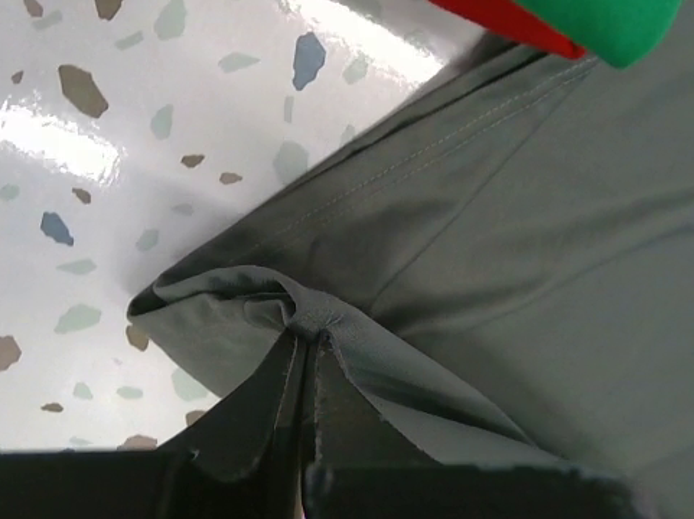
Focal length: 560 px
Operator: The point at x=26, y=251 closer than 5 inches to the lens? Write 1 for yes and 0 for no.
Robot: 0
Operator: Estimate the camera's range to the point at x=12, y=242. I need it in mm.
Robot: 219 millimeters
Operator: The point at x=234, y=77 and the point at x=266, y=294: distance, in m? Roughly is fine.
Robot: 0.09 meters
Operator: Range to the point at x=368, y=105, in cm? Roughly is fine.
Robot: 23 centimeters
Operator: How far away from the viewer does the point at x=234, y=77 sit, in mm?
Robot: 214 millimeters
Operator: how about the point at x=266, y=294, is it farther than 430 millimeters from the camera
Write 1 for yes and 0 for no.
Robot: 0
